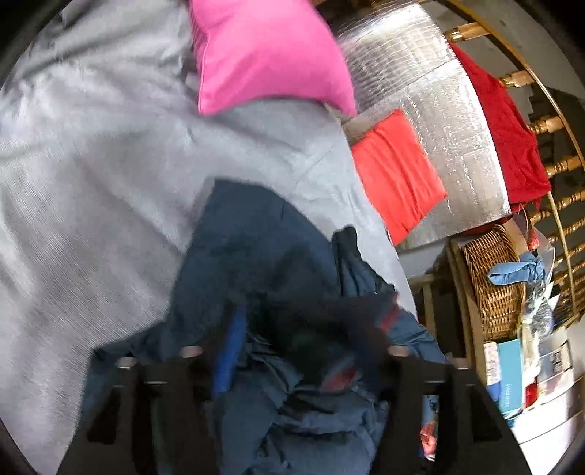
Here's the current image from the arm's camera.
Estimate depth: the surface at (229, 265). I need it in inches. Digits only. 7.1
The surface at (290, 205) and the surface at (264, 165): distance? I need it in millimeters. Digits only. 84
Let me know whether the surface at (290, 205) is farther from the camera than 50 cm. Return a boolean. false
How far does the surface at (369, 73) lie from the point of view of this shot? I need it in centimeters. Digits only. 58.0
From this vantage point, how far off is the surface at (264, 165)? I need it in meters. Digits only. 0.302
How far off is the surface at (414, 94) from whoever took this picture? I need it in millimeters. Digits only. 569
